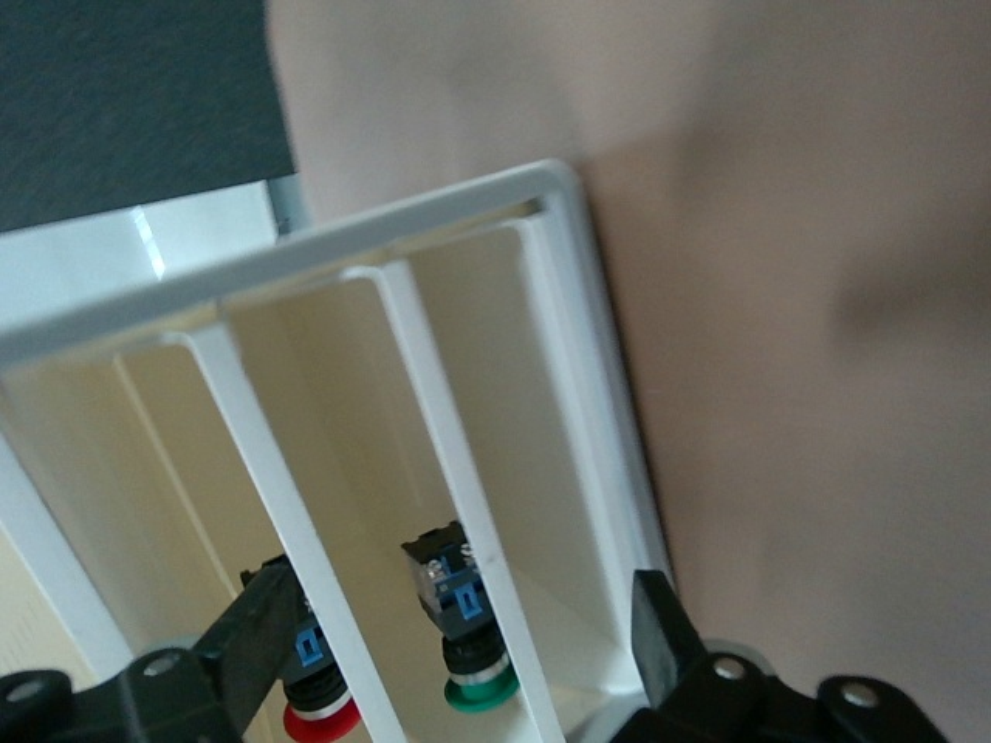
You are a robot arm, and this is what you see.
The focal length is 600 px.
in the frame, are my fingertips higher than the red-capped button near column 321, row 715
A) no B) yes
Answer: B
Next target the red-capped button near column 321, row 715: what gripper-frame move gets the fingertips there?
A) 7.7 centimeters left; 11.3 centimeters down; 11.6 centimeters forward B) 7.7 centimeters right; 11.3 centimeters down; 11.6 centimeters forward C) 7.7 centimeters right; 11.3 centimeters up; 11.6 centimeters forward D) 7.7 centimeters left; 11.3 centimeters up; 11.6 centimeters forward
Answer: A
